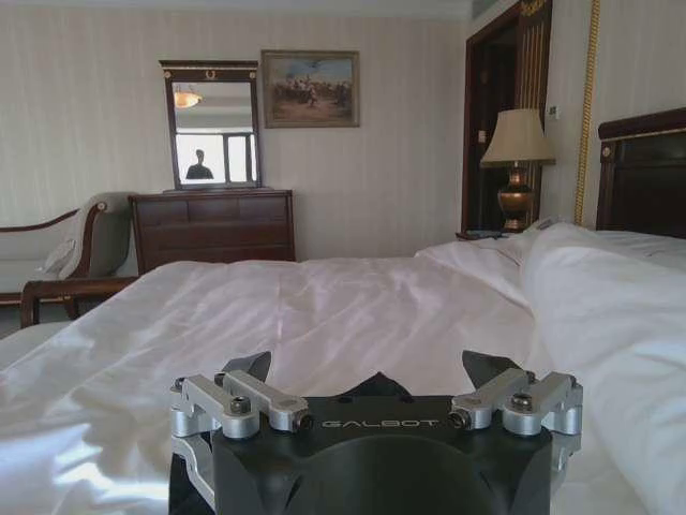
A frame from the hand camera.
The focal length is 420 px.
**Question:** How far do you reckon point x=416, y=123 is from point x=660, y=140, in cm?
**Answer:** Just about 214.0 cm.

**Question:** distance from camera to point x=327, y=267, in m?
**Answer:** Around 1.541 m.

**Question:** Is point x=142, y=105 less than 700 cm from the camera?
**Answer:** yes

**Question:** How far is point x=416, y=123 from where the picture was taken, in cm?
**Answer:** 368.3 cm, roughly.

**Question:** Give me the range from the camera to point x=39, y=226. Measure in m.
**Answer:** 3.278 m or so.

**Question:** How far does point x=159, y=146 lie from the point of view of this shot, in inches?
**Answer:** The camera is 132.7 in from point x=159, y=146.

